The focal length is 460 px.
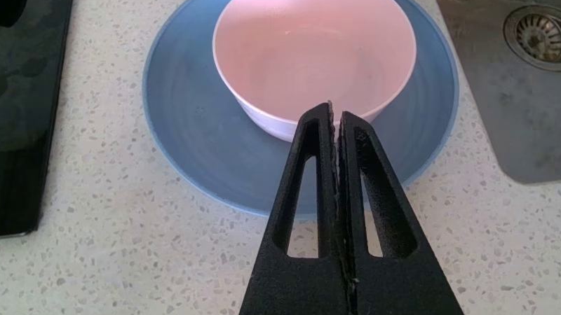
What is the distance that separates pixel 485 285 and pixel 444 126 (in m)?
0.09

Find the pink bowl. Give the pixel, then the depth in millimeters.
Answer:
(313, 37), 315 millimeters

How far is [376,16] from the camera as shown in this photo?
0.946 feet

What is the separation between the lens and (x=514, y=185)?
28.1 centimetres

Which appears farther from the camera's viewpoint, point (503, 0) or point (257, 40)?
point (503, 0)

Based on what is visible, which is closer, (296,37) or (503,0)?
(296,37)

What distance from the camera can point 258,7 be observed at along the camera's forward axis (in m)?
0.30

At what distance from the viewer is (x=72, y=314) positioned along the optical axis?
0.830ft

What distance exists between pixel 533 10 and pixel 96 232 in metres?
0.66

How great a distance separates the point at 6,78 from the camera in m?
0.32

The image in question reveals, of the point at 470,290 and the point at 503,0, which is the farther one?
the point at 503,0

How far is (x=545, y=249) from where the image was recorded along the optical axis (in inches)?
10.35

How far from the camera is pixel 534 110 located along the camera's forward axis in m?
0.57

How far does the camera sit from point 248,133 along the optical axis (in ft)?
0.95

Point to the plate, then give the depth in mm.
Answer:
(202,121), 289 mm

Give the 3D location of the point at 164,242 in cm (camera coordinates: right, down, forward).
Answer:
(-6.8, 5.0, 27.0)

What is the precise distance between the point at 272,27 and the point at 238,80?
0.05 m

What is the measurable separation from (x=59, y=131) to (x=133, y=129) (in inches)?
1.95

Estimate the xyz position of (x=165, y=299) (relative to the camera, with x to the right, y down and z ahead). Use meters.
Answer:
(-0.064, 0.079, 0.256)
